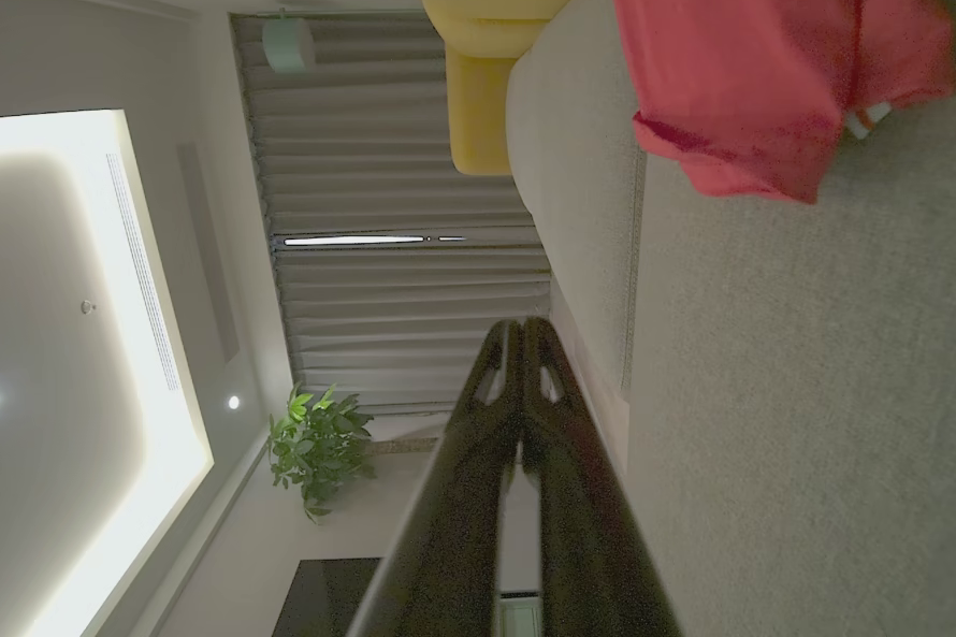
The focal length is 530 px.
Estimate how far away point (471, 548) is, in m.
0.061
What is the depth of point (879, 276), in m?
0.150
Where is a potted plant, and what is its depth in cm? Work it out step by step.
Position in the image: (317, 439)
Opposite edges: (274, 484), (362, 412)
Span in pixels = √((362 − 274)² + (484 − 412)²) = 114 px
Real span ≈ 71.1 cm
Depth = focal length × real span ÷ span in pixels = 530 × 71.1 ÷ 114 = 330.6 cm
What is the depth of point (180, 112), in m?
3.150
